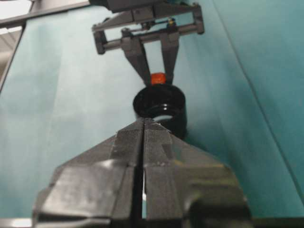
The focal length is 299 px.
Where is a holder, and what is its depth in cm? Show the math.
Position in the image: (159, 107)
Endpoints: (138, 92), (186, 116)
Size in the image = sqrt((186 - 138)^2 + (116 - 92)^2) = 54 px
Real size: about 7.4 cm
Depth = focal length * real size / size in the image = 299 * 7.4 / 54 = 41.0 cm
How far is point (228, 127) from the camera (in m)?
0.434
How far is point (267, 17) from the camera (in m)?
0.604
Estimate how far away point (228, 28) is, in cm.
59.9
